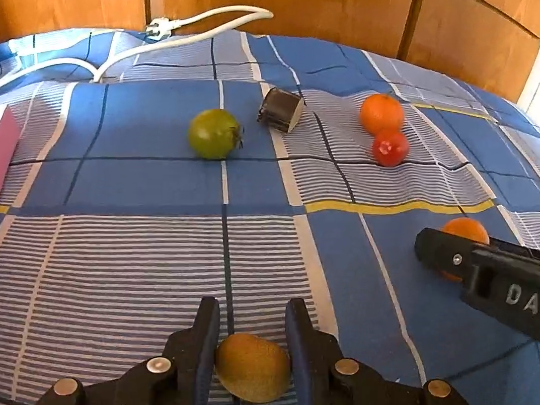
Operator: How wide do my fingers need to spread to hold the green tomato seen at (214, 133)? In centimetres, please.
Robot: 3.3 cm
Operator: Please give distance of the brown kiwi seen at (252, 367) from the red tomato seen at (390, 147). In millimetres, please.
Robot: 175 mm
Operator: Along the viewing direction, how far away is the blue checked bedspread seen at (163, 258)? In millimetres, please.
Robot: 142 mm
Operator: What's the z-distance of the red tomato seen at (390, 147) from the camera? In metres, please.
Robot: 0.198 m
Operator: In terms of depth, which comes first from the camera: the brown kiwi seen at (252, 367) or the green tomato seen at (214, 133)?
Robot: the brown kiwi
